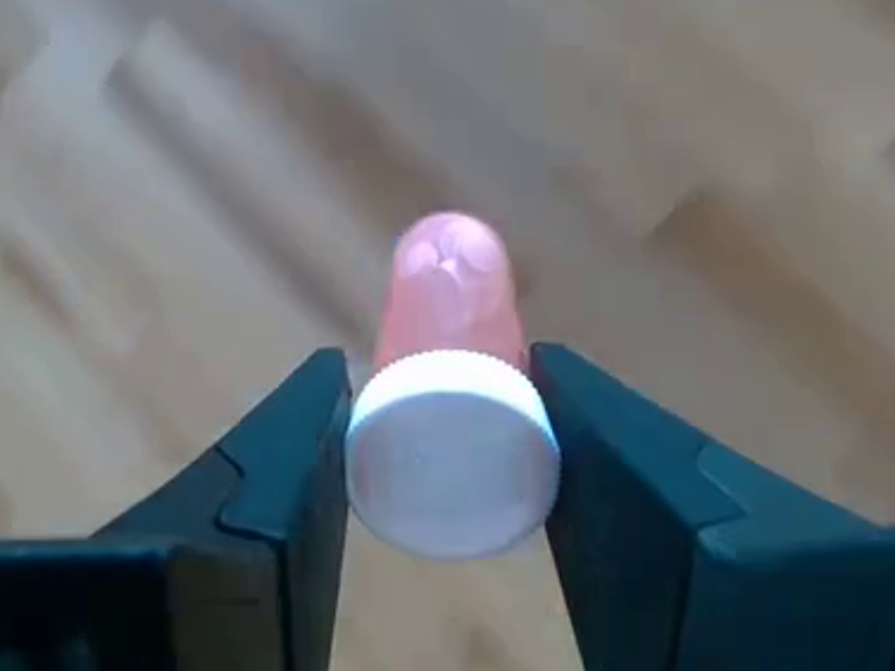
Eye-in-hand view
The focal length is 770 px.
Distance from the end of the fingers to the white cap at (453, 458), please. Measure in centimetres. 2.5 cm
